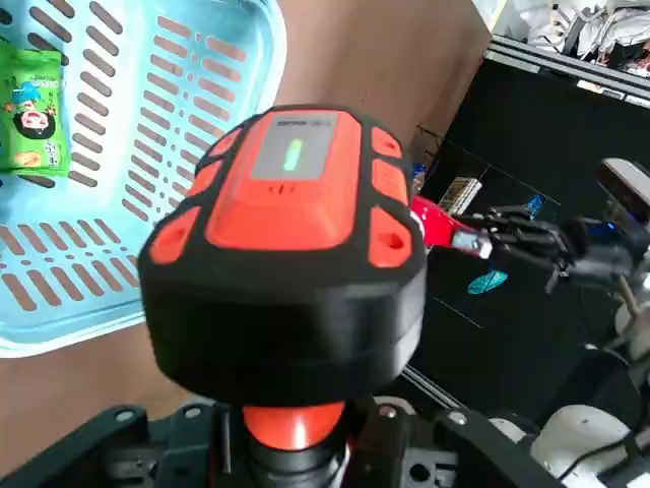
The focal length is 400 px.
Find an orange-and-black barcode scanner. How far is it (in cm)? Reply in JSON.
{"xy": [282, 273], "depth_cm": 7.2}
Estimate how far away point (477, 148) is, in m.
1.26
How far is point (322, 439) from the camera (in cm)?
10.6
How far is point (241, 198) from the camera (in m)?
0.09
